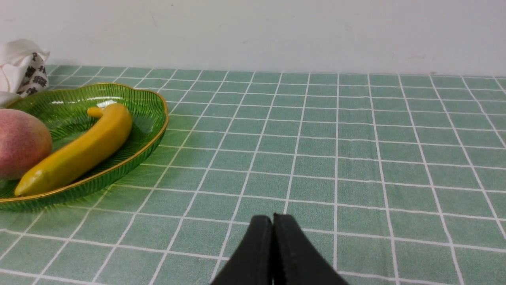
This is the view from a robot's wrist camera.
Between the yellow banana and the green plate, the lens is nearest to the yellow banana.
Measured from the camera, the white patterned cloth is 51.5 cm away.
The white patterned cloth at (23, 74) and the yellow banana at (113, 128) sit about 20.8 cm from each other.
